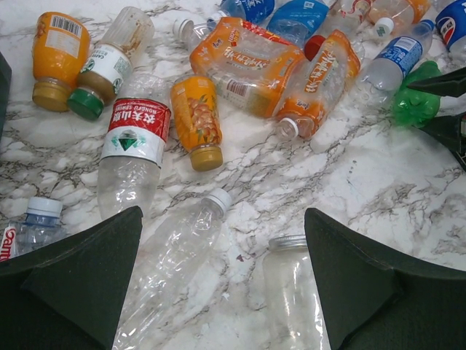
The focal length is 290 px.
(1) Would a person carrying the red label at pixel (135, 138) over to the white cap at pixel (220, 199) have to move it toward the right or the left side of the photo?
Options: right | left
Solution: right
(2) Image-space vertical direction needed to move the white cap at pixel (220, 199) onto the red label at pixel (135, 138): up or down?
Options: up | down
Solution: up
